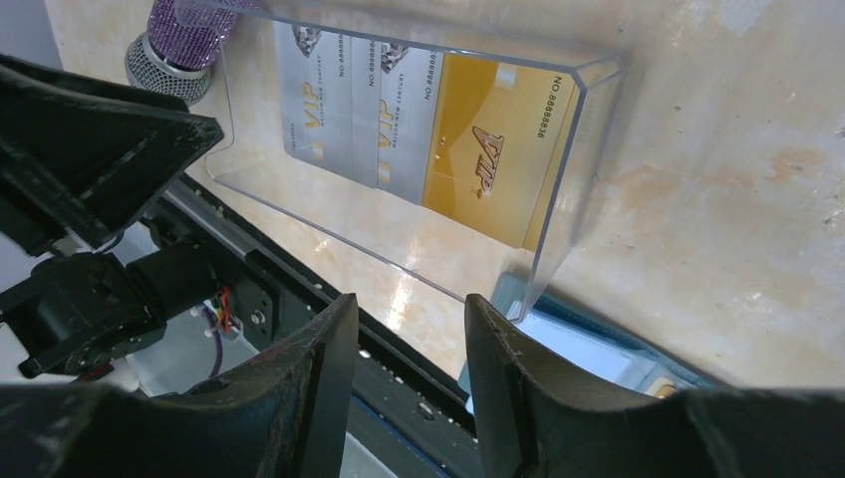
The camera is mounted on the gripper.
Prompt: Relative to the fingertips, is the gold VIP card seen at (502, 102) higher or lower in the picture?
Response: higher

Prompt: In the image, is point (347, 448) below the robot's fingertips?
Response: yes

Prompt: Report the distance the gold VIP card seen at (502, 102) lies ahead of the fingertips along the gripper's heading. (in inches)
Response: roughly 3.2 in

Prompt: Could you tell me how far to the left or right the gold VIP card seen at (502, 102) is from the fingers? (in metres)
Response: right 0.038 m

